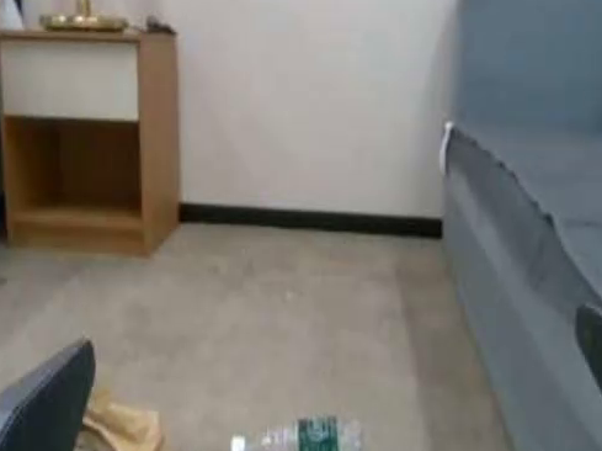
How far off is the bottle near (303, 449) from whoever took this picture? Use a full sentence. Answer: The camera is separated from the bottle near (303, 449) by 0.80 m.
From where this photo was taken, how far away is pixel (244, 196)? Use a full sentence. Answer: In camera coordinates, pixel (244, 196) has a depth of 1.91 m.
i need the depth for pixel (102, 118)
Use a full sentence. Answer: Along the camera's viewing axis, pixel (102, 118) is 1.57 m out.
Pixel (158, 302): less than 0.56 m from camera? Yes or no? Answer: no
